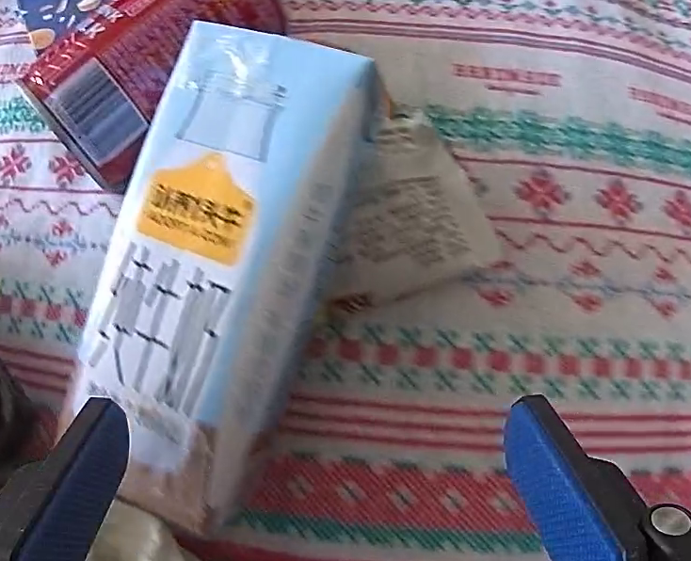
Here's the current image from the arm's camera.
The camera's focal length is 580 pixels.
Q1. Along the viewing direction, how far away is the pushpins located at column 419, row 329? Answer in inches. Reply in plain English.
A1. I can't tell, because I don't see any pushpins.

Q2. Can you tell how far the light blue carton located at column 219, row 248 is from the camera? Answer in inches. Reply in plain English.
A2. Maybe 5 inches.

